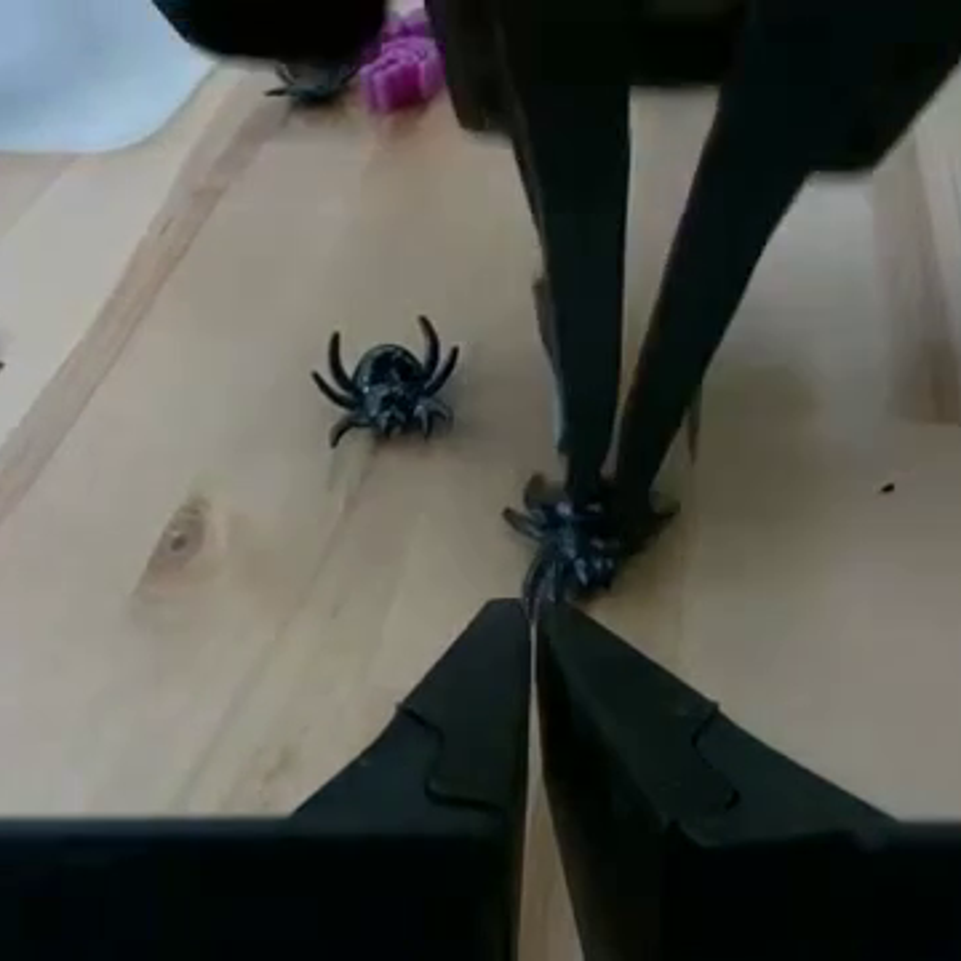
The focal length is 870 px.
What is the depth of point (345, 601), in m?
0.135
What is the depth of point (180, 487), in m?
0.155
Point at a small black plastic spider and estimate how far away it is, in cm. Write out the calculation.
Location: (585, 535)
Edges: (538, 545), (673, 512)
Apparent span = sqrt((673 - 538)^2 + (545 - 512)^2) = 139 px
Real span ≈ 2.2 cm
Distance from the camera = focal length * real span / apparent span = 870 * 2.2 / 139 = 13.8 cm
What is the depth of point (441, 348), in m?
0.171
